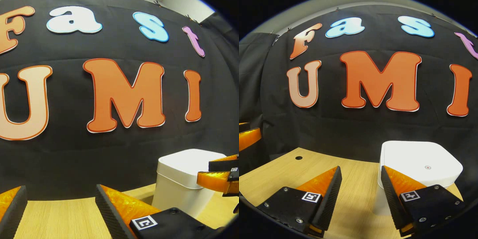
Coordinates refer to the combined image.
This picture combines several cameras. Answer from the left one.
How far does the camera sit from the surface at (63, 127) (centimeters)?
46.8 centimeters
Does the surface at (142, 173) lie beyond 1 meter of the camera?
No
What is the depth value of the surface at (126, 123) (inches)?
21.9 inches
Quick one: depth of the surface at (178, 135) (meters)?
0.679 meters
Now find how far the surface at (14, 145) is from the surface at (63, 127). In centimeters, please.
20.4 centimeters
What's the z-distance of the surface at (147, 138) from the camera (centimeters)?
60.7 centimeters
